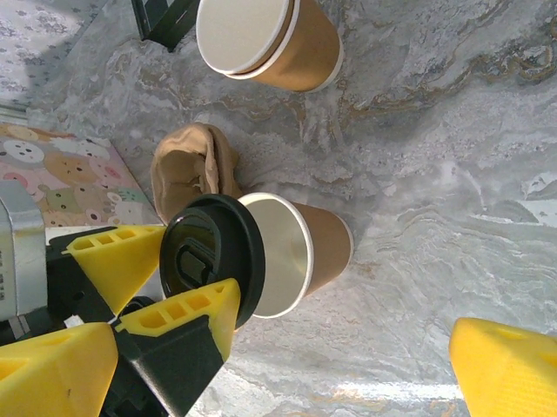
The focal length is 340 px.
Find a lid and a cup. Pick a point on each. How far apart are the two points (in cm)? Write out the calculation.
Lid: at (211, 245), depth ≈ 19.8 cm
Cup: at (283, 43), depth ≈ 22.7 cm
Offset across the image ≈ 13.9 cm
Depth offset = 22.7 − 19.8 = 2.9 cm
Total distance = √(offset across the image² + depth offset²) = √(13.9² + 2.9²) = 14.2 cm
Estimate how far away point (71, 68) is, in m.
0.65
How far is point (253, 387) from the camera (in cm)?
36.4
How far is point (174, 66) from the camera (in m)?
0.45
